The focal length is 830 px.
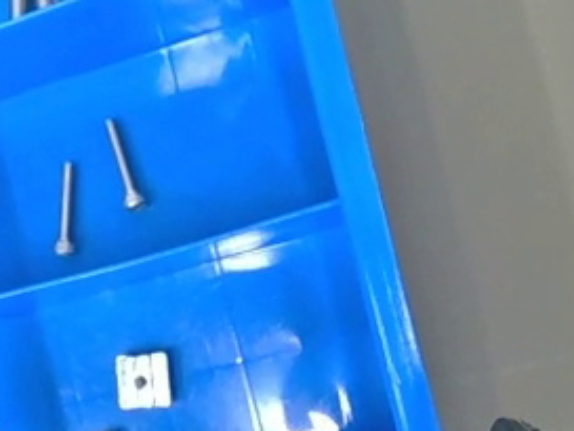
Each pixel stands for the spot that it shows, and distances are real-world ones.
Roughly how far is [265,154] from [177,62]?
0.160ft

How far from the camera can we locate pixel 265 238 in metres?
0.275

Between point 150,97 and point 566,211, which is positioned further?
point 150,97

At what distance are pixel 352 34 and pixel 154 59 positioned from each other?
7.4 centimetres

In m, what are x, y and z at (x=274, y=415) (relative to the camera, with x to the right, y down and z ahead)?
(-0.005, 0.073, 0.296)

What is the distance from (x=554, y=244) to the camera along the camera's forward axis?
11.35 inches

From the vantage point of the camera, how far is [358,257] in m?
0.216

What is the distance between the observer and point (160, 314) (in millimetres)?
307

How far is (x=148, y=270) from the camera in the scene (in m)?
0.275

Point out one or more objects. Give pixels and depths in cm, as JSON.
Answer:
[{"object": "blue tray", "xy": [398, 337], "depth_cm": 21.2}]

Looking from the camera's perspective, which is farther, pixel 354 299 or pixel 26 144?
pixel 26 144

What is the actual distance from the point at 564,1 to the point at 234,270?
0.148 meters

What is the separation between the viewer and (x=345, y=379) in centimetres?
29.3

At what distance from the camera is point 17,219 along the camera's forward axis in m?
0.320

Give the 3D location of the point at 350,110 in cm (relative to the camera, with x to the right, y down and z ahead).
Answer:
(1.6, -2.7, 22.0)

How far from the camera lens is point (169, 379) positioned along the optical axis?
0.303 meters

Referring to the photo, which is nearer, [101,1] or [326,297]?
[101,1]
